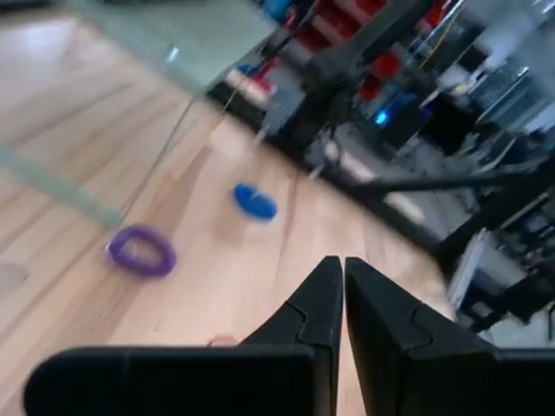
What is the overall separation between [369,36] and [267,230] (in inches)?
12.74

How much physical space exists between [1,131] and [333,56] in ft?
1.362

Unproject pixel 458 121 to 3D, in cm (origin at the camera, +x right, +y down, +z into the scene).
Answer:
(186.6, -88.9, 370.3)

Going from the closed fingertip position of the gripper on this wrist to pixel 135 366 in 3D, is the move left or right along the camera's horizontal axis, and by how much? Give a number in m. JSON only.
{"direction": "left", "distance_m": 0.033}

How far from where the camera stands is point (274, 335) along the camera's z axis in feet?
0.206

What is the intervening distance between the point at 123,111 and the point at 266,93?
1.089ft

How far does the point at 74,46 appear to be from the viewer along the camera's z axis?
474mm

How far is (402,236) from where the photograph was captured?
2.236ft

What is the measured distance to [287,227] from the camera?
0.478 m

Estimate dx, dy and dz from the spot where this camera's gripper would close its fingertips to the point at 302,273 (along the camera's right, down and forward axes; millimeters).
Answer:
(10, 55, 323)

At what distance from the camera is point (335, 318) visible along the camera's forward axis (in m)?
0.070

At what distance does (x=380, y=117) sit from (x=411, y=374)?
3934 millimetres

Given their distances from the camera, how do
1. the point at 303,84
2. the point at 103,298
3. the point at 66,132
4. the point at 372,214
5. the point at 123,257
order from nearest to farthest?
the point at 103,298
the point at 123,257
the point at 66,132
the point at 303,84
the point at 372,214

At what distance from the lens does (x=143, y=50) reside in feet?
0.790

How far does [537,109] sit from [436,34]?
1.351 meters

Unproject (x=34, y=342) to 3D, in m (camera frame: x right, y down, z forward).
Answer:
(-0.144, 0.080, 0.234)

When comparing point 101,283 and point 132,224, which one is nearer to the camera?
point 101,283

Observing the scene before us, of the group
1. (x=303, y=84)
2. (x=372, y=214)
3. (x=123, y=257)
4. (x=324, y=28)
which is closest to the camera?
(x=123, y=257)

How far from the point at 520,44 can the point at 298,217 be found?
175.06 inches

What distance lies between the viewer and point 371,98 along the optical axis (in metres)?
3.770

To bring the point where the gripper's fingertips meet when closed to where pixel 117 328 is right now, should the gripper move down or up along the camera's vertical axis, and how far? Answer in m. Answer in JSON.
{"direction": "down", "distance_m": 0.063}

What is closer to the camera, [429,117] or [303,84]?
[303,84]

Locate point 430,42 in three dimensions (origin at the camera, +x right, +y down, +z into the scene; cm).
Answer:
(156.2, -169.1, 368.3)

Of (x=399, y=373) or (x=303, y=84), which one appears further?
(x=303, y=84)

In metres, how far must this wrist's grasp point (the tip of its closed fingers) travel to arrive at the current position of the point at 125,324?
0.217

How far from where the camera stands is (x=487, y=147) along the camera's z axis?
389.4cm

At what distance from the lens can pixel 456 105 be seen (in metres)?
3.610
